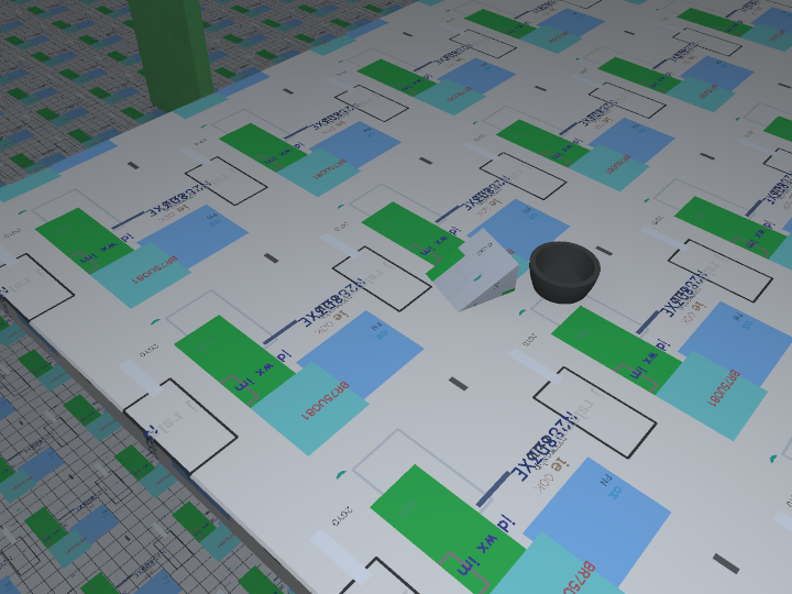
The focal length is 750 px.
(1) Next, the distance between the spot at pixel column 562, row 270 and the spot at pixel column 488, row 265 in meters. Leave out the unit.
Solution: 0.073
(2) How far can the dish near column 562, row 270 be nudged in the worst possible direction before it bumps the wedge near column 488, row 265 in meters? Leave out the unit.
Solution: 0.011
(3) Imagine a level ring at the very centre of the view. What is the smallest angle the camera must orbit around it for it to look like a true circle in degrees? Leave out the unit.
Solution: 46
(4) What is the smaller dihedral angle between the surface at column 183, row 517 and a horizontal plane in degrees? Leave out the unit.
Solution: 0
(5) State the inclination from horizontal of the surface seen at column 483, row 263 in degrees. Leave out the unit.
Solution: 28
